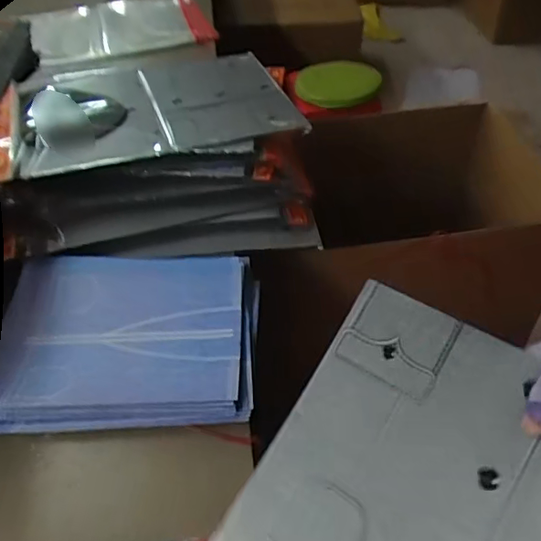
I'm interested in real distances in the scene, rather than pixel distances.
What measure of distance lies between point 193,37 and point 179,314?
3.363ft

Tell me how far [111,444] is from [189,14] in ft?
4.06

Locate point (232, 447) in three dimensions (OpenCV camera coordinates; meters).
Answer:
(-0.039, 0.180, 0.560)

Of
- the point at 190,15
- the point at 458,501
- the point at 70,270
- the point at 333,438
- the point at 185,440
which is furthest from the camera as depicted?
the point at 190,15

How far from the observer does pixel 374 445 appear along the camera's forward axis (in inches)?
15.57

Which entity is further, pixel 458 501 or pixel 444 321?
pixel 444 321

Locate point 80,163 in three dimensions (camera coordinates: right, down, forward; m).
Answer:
(-0.266, -0.150, 0.770)

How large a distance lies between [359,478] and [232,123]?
550mm

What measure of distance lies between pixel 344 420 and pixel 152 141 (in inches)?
20.89

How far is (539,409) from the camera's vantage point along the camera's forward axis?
361 mm

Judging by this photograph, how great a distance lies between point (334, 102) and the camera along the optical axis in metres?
1.77

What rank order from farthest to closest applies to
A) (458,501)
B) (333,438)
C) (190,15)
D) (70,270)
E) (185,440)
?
(190,15) > (70,270) > (185,440) > (333,438) > (458,501)

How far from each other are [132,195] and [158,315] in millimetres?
216

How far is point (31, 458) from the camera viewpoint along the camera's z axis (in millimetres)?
559

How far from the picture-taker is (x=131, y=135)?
79.3 cm

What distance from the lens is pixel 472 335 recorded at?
1.320 feet

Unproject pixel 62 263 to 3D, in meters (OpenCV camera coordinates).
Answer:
(-0.275, -0.009, 0.726)

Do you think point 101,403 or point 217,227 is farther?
point 217,227

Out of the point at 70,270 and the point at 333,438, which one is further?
the point at 70,270

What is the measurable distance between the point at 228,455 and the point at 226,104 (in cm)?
52.9

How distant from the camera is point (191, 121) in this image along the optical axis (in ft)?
2.66

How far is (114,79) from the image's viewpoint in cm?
90.6

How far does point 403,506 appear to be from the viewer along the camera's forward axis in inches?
14.53
